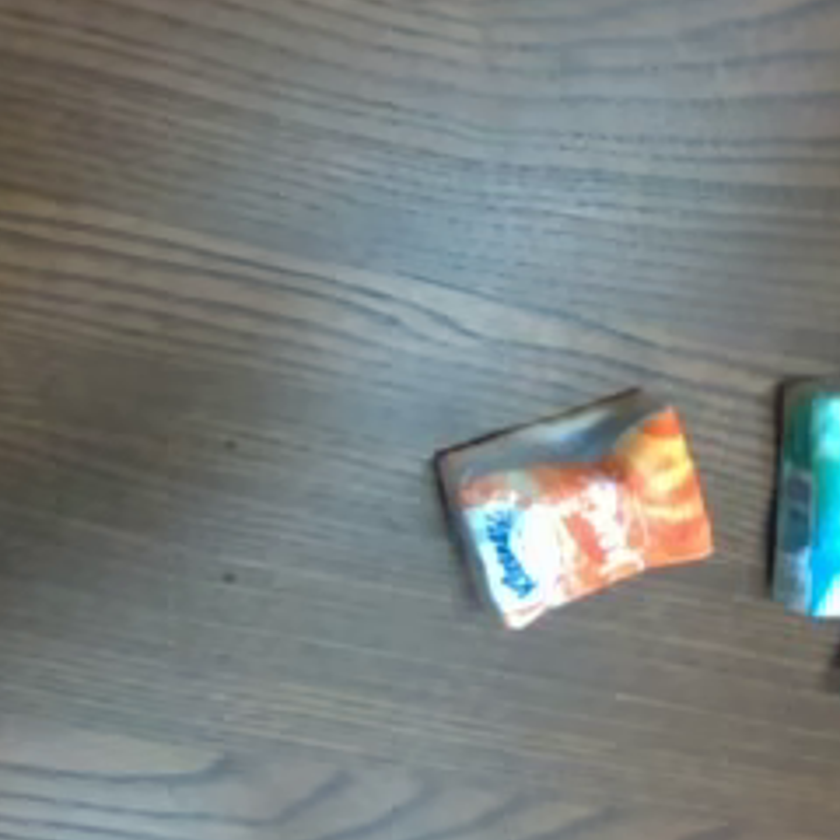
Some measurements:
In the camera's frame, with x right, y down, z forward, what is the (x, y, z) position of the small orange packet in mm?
(53, 29, 341)
